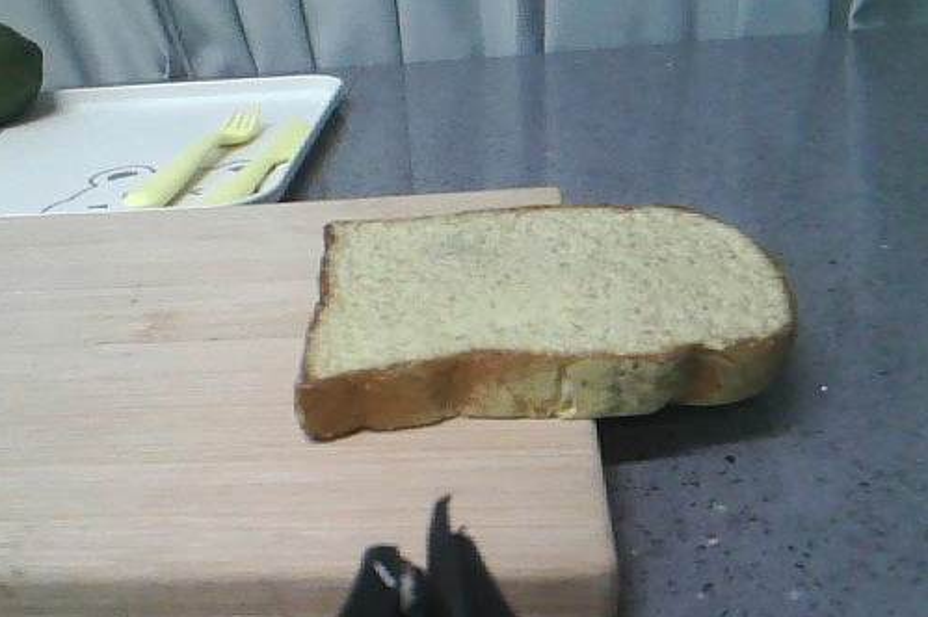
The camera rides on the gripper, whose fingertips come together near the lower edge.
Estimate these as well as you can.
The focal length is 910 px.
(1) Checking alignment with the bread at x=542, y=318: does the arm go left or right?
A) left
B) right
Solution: B
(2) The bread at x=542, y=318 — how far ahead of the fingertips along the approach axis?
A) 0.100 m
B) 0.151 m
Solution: B
